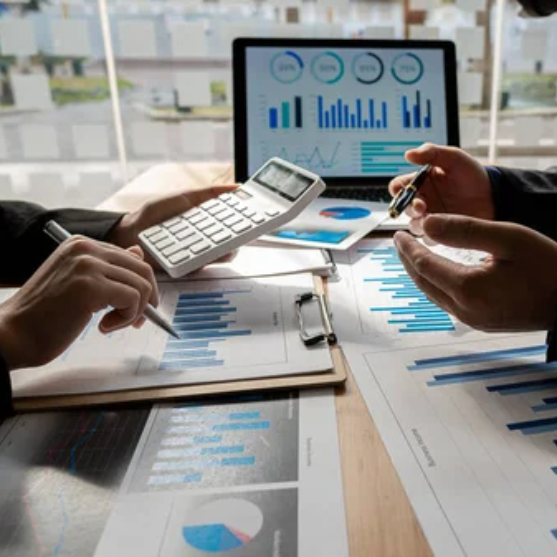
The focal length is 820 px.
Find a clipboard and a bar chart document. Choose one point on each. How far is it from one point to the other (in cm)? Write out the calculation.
Clipboard: pixel (218, 385), depth ≈ 65.5 cm
Bar chart document: pixel (200, 351), depth ≈ 71.0 cm
Gap across the image ≈ 3.6 cm
Depth gap = 71.0 - 65.5 = 5.5 cm
Distance = √(gap across the image² + depth gap²) = √(3.6² + 5.5²) = 6.6 cm
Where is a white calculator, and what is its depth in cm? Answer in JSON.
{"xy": [232, 217], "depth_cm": 90.3}
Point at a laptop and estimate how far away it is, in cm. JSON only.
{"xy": [342, 108], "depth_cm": 122.6}
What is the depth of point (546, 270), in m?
0.667
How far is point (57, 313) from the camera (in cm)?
66.6
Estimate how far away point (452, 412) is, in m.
0.634
